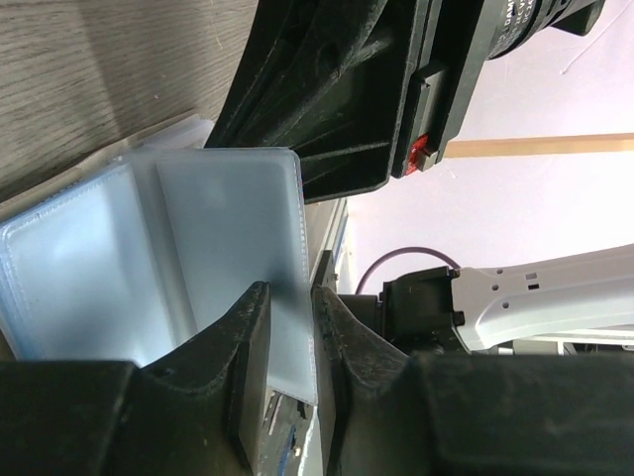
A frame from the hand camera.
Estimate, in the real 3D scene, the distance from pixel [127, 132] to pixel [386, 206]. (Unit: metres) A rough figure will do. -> Around 0.60 metres
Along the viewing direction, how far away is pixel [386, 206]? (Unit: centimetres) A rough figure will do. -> Around 72 centimetres
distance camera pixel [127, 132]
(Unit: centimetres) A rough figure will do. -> Around 15 centimetres
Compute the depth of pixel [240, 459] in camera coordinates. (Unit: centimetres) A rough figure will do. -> Around 8 centimetres
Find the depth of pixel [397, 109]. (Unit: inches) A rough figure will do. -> Around 6 inches
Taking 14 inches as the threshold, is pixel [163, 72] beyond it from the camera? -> No
